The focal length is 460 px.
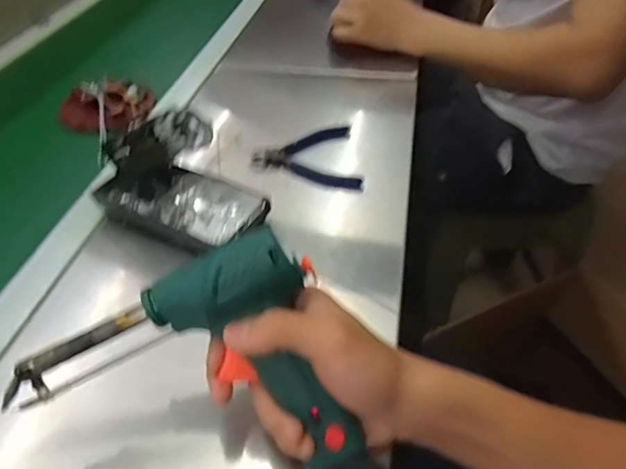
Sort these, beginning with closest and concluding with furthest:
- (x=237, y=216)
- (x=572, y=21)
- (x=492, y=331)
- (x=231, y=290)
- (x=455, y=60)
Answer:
(x=231, y=290) < (x=237, y=216) < (x=572, y=21) < (x=455, y=60) < (x=492, y=331)

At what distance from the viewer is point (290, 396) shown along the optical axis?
0.882 ft

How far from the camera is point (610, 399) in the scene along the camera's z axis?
84.2 cm

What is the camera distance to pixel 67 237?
442 mm

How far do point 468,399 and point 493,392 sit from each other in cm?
2.0

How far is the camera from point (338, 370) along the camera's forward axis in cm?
25.1

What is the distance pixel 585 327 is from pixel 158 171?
2.637 ft

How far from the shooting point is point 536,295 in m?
0.902

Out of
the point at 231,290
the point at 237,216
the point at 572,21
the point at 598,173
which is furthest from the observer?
the point at 598,173

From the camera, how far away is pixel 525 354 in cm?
99.5

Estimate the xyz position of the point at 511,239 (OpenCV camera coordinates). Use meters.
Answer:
(0.403, 0.009, 0.935)

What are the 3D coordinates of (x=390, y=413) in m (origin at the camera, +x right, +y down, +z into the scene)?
(0.045, 0.105, 0.270)

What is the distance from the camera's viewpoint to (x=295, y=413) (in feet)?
0.878

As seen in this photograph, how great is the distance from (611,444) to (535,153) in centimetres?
56.3

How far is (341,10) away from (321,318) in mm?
586

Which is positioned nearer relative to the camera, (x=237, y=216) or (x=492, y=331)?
(x=237, y=216)

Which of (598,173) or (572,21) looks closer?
(572,21)

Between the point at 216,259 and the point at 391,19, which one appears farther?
the point at 391,19

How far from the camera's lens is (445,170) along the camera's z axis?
75.6cm

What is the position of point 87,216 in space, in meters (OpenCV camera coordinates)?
(-0.226, -0.018, 0.460)

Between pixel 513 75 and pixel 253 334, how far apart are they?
55.4 centimetres

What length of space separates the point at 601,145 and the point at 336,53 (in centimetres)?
43.4

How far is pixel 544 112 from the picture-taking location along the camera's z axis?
0.718 metres
